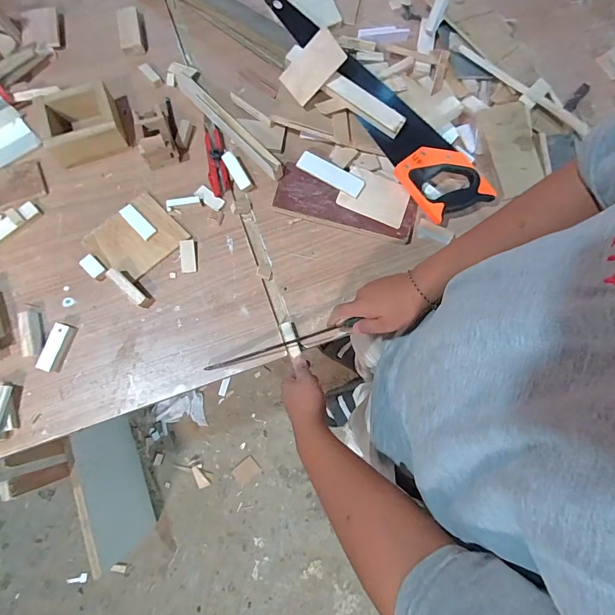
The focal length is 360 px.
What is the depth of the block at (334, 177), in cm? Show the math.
Edge pixels: (299, 158), (361, 191)
Physical span ≈ 12.3 cm
Span in pixels = √((361 − 299)² + (191 − 158)²) = 70 px
Depth = focal length × physical span / span in pixels = 360 × 12.3 / 70 = 63.3 cm
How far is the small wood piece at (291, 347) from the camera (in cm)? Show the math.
Edge pixels: (285, 321), (296, 358)
Physical span ≈ 6.1 cm
Span in pixels = √((296 − 285)² + (358 − 321)²) = 39 px
Depth = focal length × physical span / span in pixels = 360 × 6.1 / 39 = 56.3 cm
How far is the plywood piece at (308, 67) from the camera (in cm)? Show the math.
Edge pixels: (337, 42), (288, 91)
Physical span ≈ 11.6 cm
Span in pixels = √((337 − 288)² + (91 − 42)²) = 69 px
Depth = focal length × physical span / span in pixels = 360 × 11.6 / 69 = 60.5 cm
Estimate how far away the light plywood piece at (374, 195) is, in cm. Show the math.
Edge pixels: (338, 192), (403, 219)
Physical span ≈ 12.2 cm
Span in pixels = √((403 − 338)² + (219 − 192)²) = 70 px
Depth = focal length × physical span / span in pixels = 360 × 12.2 / 70 = 62.7 cm
